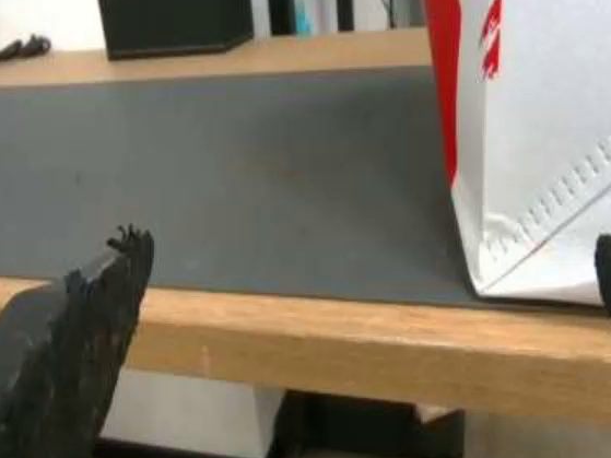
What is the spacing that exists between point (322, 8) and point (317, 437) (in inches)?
35.46

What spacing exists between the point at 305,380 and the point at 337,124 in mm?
243

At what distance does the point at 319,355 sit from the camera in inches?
9.48

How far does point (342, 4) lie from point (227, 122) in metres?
1.152

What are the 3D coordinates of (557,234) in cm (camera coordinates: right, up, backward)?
(10.2, -0.2, -20.8)

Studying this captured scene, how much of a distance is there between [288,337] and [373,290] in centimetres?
4.5

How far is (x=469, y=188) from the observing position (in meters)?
0.234

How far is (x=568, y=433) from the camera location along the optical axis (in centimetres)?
120.3

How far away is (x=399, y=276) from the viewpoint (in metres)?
0.261

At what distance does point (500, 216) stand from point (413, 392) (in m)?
0.068

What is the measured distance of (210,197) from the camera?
1.192ft

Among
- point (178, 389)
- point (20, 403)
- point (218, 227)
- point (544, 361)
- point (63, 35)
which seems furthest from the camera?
point (178, 389)

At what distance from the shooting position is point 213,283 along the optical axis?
0.917 ft

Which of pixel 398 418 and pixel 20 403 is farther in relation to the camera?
pixel 398 418

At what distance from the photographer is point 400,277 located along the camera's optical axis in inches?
10.21

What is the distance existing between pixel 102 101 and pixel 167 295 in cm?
40.1

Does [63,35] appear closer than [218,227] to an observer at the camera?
No

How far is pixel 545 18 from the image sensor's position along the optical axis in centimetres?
19.2

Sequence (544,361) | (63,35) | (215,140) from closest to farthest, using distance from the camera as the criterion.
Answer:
(544,361), (215,140), (63,35)

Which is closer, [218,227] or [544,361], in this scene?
[544,361]

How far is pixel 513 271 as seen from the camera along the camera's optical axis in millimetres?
221

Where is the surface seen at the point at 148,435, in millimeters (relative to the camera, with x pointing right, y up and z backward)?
(-382, -380, -1312)

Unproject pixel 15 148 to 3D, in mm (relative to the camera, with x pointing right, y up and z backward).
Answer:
(-265, 56, -503)
